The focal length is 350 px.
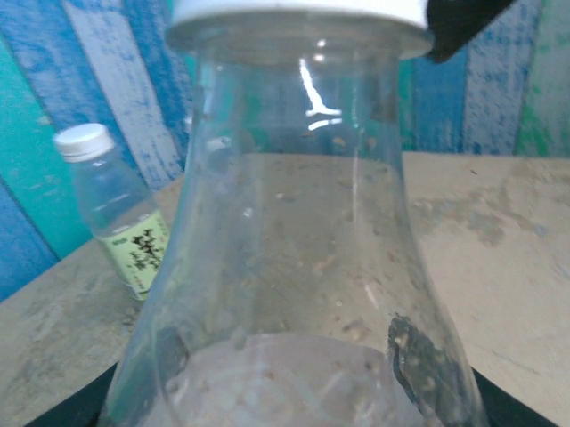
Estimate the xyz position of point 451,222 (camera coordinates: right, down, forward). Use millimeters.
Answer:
(201, 11, 420)

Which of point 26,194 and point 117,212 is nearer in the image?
point 117,212

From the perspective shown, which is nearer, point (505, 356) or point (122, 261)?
point (505, 356)

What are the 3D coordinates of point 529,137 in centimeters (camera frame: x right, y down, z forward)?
(38.8, -12.3, 55.0)

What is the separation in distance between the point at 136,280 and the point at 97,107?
35.0 cm

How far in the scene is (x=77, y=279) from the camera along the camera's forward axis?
0.46m

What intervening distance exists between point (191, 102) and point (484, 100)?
0.54 meters

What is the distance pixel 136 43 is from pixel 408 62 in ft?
1.51

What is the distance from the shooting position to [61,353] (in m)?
0.36

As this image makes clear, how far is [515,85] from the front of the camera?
1.702ft

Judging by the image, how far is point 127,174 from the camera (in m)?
0.31

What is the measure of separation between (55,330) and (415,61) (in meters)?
0.63

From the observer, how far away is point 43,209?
496mm

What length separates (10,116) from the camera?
1.476 feet

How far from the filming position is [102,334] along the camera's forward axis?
1.213 feet

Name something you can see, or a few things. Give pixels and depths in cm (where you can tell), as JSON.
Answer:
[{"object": "clear bottle", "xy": [294, 267]}, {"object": "green-yellow-labelled bottle", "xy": [125, 222], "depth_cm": 30.9}]

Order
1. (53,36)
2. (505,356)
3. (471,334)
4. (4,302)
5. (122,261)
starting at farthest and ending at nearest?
(53,36)
(4,302)
(122,261)
(471,334)
(505,356)

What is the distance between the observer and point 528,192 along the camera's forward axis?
0.44 metres
